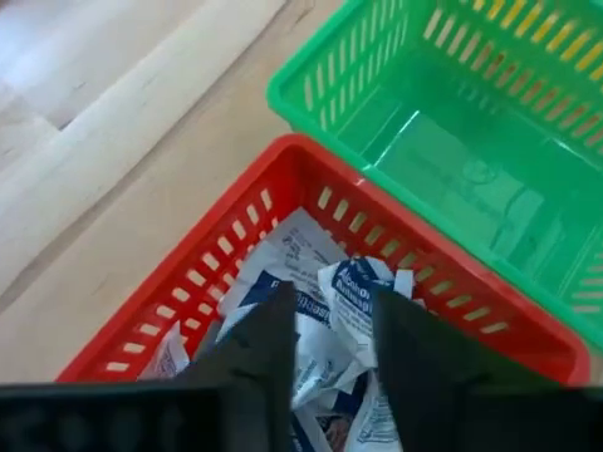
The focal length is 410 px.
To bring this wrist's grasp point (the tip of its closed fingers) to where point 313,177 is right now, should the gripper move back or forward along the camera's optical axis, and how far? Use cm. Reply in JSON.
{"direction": "forward", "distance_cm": 2.6}

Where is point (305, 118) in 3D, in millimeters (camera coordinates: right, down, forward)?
(1, -34, 131)

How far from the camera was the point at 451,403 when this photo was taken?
0.202 feet

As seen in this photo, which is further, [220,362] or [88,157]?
[88,157]

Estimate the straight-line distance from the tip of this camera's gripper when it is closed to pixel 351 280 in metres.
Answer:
0.017

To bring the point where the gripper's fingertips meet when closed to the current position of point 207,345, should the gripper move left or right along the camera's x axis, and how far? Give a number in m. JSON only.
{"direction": "left", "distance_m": 0.041}

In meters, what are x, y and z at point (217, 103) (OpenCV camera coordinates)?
(-0.040, -0.059, 0.196)

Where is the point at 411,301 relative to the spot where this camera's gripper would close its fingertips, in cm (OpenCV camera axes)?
(1.5, -0.3, -1.6)

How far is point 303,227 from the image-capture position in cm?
15.3

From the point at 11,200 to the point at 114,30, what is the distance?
0.097m

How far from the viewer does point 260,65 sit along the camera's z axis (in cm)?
20.3

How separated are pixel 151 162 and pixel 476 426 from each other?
17.1 cm

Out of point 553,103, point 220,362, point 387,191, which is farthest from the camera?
point 553,103

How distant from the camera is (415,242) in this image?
126 millimetres

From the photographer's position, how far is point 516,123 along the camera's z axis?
0.196 m

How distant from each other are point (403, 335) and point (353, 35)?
12.1 centimetres

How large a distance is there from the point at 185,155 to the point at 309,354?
11.6 cm

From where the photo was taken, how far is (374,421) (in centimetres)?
11.2

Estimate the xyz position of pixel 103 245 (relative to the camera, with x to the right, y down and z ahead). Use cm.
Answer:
(-8.6, 0.8, 17.5)

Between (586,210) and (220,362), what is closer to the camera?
(220,362)

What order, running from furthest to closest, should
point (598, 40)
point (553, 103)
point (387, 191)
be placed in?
point (553, 103) > point (598, 40) > point (387, 191)

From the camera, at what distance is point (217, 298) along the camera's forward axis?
14.7cm

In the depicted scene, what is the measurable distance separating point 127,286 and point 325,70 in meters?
0.119

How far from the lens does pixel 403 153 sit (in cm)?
19.1

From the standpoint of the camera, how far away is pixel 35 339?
16.3 centimetres

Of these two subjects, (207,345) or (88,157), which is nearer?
(207,345)

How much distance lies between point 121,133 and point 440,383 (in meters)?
0.178
